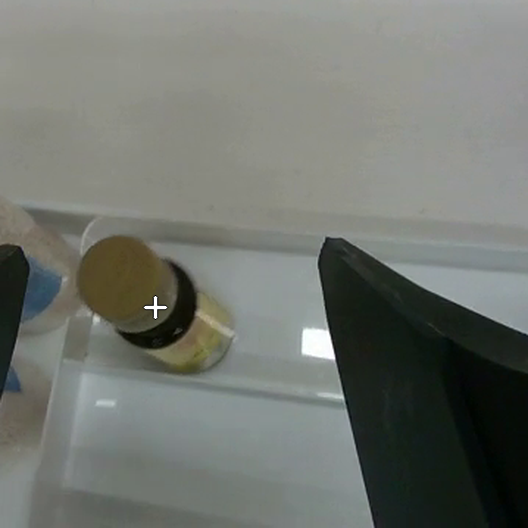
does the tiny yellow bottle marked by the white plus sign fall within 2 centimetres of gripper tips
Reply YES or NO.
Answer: NO
